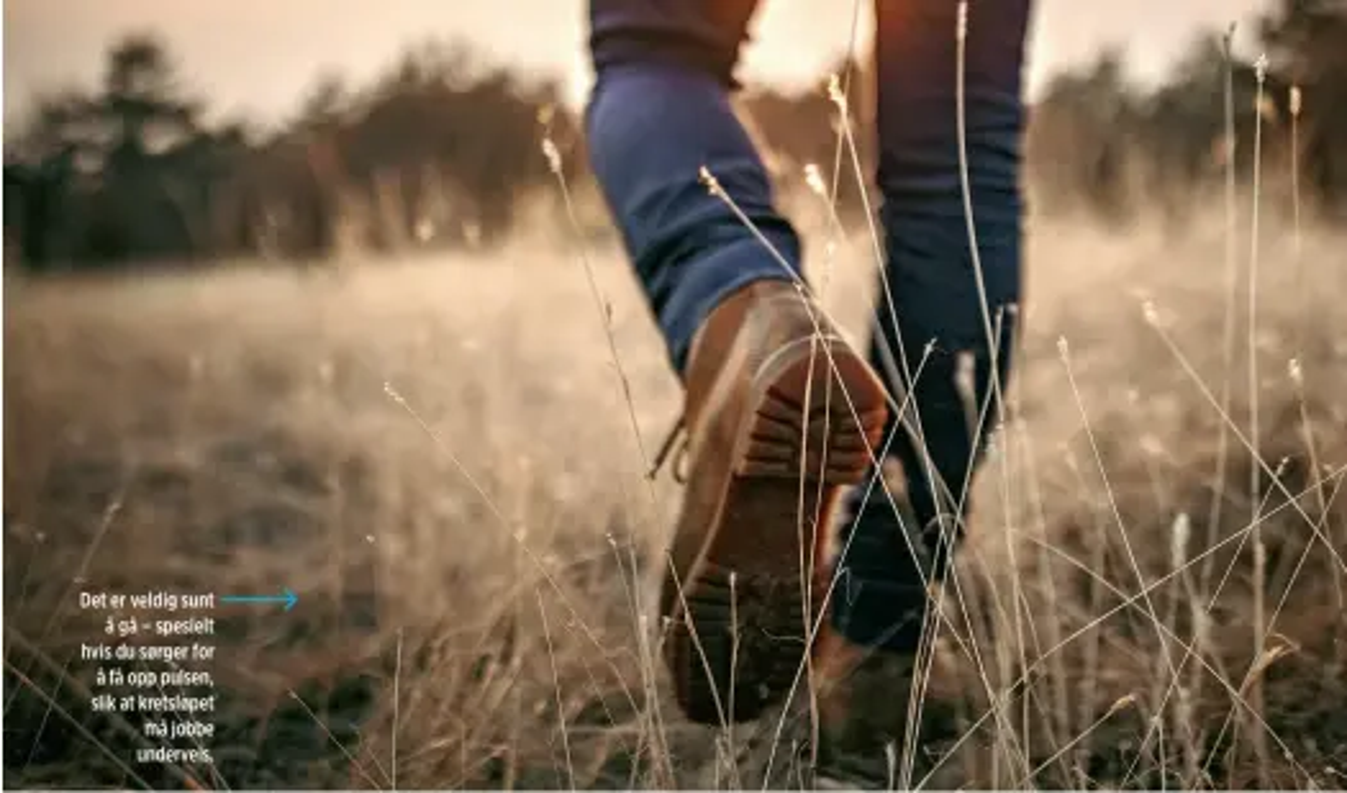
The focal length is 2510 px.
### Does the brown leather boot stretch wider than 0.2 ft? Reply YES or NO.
YES

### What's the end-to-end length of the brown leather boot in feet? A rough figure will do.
1 ft

